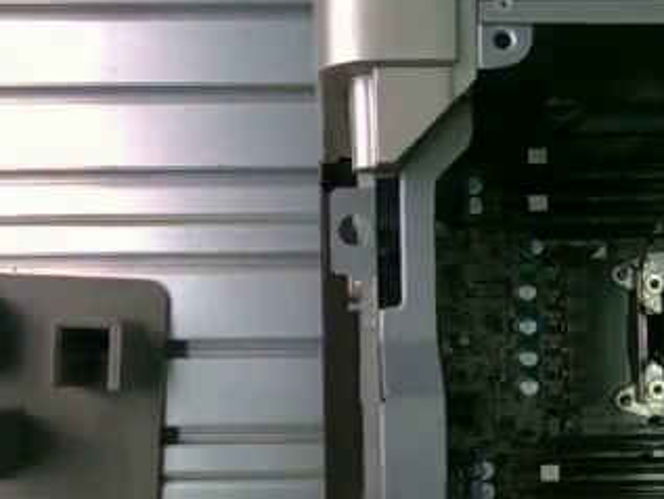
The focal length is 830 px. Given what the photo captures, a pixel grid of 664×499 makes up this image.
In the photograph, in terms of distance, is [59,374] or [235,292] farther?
[235,292]

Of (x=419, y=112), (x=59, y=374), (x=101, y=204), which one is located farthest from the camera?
(x=101, y=204)

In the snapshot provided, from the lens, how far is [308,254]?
390 mm

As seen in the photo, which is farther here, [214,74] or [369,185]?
[214,74]

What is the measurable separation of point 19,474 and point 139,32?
0.212m

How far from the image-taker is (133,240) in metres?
0.390

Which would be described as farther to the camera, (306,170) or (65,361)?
(306,170)

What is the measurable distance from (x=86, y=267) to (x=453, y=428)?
0.183m

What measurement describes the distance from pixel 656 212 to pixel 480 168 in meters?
0.081

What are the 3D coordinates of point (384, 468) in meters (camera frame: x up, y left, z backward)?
(-0.057, -0.014, -0.211)

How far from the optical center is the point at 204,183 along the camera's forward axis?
0.393 metres

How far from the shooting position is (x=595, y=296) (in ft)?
1.204

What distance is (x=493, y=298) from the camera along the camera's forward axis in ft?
1.205

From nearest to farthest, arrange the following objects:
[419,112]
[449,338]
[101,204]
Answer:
[419,112] < [449,338] < [101,204]

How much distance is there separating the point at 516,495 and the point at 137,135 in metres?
0.239

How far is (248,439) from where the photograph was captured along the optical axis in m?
0.379

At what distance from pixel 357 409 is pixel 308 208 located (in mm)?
97

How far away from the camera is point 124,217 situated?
0.392 meters

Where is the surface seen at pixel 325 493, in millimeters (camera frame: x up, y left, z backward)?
(-108, 3, -360)

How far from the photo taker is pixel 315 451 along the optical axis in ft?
1.238

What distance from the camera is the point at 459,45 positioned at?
22.8cm

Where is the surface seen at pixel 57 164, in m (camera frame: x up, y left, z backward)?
(0.039, 0.128, -0.394)

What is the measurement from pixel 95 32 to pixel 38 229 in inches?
3.79
